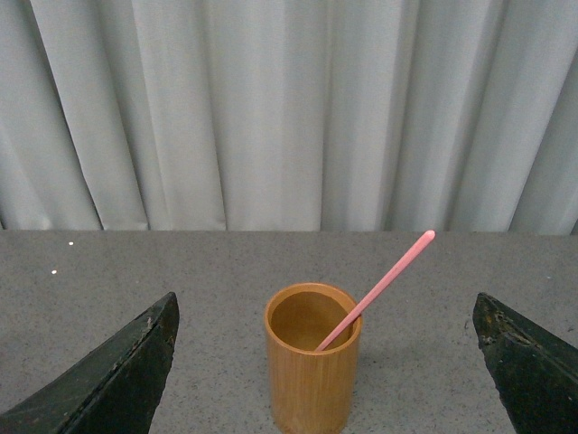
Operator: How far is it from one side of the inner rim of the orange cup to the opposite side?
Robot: approximately 7.1 cm
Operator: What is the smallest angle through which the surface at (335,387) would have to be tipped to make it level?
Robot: approximately 89°
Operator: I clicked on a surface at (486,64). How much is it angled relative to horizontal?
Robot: approximately 88°
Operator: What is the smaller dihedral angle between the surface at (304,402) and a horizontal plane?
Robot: approximately 89°
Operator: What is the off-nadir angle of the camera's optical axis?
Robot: approximately 59°
